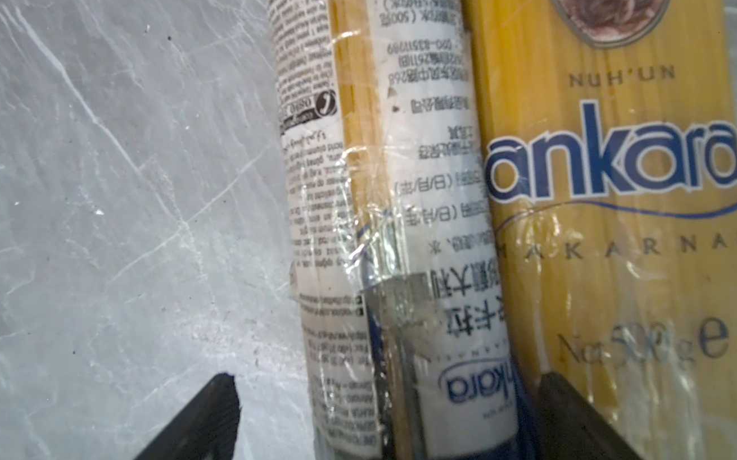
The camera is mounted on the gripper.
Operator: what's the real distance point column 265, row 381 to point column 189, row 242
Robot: 56 mm
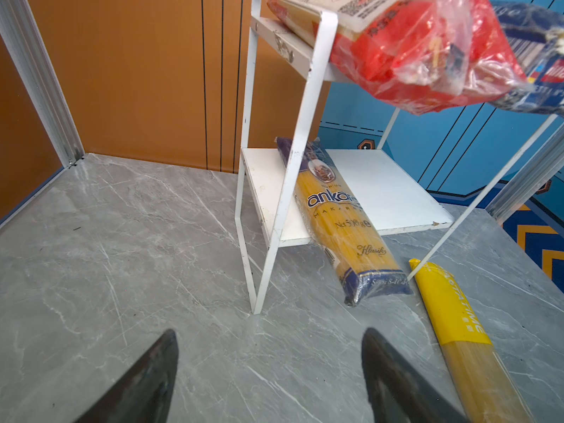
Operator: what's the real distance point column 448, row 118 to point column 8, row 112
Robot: 947 mm
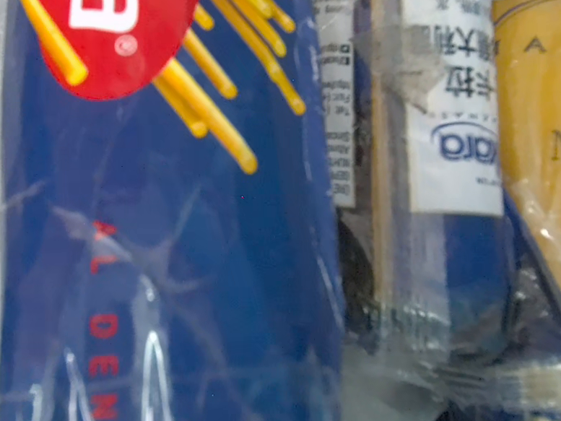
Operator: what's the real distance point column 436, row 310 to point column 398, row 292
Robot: 8 mm
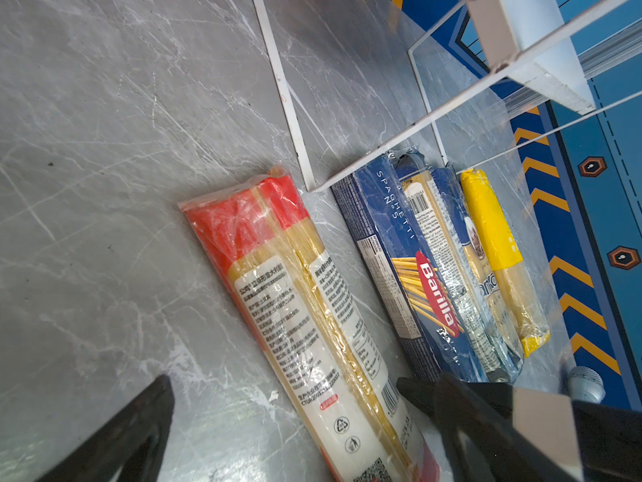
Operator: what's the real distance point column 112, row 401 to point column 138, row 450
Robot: 87 mm
